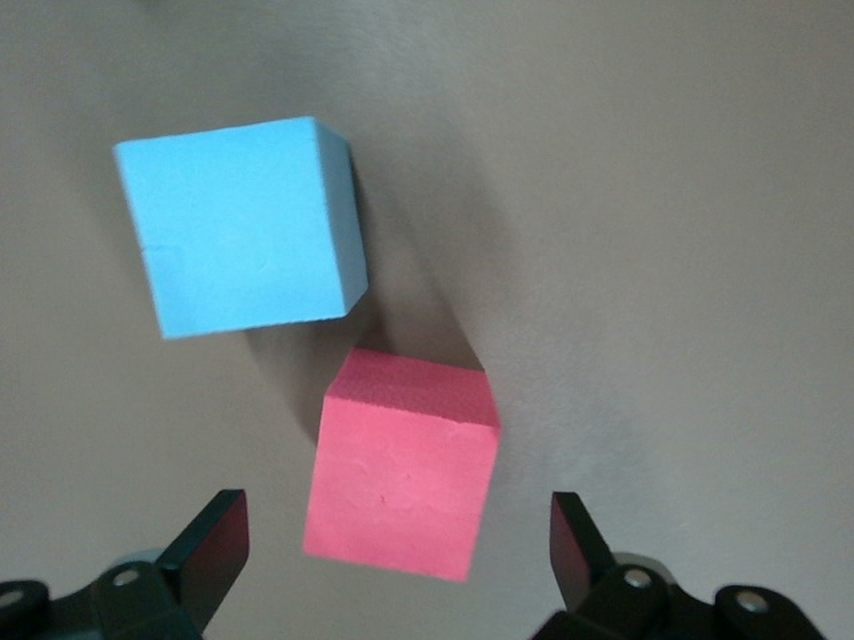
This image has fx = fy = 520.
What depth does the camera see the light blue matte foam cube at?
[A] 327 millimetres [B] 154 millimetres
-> [B] 154 millimetres
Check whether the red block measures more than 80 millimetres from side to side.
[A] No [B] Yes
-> [A] No
